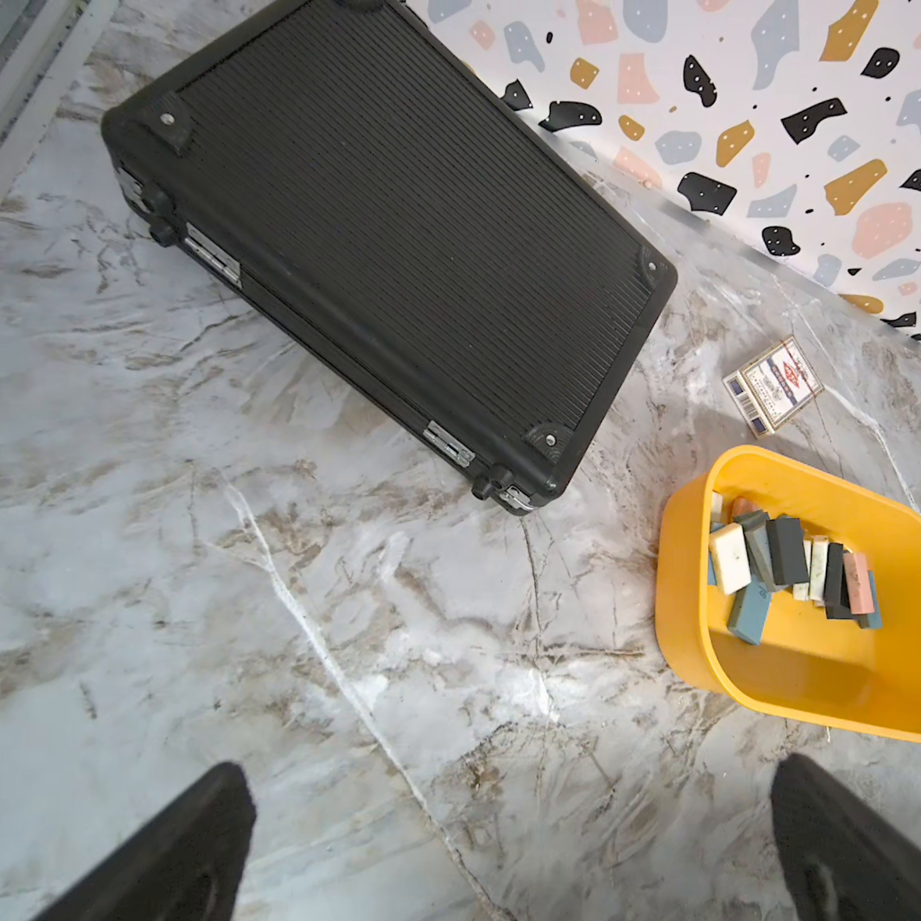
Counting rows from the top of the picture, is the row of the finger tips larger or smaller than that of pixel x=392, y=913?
The row number is smaller for the finger tips.
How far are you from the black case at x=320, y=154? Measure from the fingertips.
Looks like 323 millimetres.
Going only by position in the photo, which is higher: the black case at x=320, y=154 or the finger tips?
In the photo, the black case at x=320, y=154 appears higher than the finger tips.
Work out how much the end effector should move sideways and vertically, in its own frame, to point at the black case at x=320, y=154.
You'd move 109 millimetres left and 111 millimetres up.
